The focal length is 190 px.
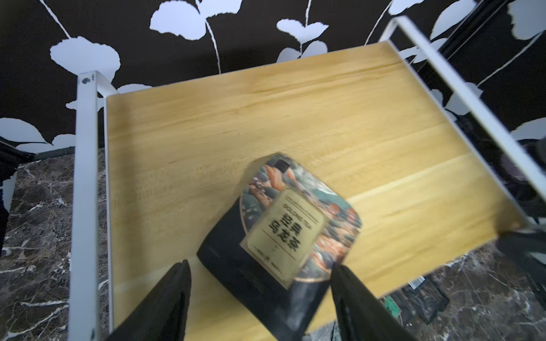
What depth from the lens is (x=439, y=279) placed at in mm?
435

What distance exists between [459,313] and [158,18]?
806 mm

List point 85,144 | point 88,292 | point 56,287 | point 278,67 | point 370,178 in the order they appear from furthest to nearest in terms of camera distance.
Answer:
point 56,287 > point 278,67 > point 370,178 > point 85,144 > point 88,292

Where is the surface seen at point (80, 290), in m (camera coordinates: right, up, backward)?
(-0.089, -0.056, -0.090)

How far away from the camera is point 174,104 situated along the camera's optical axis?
16.3 cm

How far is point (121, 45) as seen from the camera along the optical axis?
13.38 inches

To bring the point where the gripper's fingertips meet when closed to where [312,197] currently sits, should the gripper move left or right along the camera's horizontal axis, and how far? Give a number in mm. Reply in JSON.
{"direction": "right", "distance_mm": 31}

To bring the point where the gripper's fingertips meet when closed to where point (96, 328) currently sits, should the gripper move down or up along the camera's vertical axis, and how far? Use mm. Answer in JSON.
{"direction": "down", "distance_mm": 18}

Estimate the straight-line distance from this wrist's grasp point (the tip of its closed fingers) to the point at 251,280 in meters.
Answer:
0.03

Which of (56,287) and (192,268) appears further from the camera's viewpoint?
(56,287)

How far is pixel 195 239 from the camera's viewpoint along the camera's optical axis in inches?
4.92

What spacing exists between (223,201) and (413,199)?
14.3 centimetres

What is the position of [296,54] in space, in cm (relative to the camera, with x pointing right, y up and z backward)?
(6.9, 25.3, -46.4)

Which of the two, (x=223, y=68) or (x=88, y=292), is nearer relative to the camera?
(x=88, y=292)

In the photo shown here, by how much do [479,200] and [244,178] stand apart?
0.18 meters

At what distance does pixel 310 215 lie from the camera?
0.431 ft

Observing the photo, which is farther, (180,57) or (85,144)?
(180,57)

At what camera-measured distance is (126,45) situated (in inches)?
13.45

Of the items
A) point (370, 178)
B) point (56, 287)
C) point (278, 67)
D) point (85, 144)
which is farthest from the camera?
point (56, 287)

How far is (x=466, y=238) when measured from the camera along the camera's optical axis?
5.40 inches

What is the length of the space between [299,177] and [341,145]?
0.05 meters

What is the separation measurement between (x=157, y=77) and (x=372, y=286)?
0.49 meters

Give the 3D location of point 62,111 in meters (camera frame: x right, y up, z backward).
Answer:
(-0.445, 0.109, -0.413)

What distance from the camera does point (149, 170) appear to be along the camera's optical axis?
140 mm

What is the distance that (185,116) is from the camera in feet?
0.52

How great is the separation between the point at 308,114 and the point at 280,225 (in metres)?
0.09

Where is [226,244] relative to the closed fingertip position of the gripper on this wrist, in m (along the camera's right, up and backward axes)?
(-0.026, 0.004, -0.026)
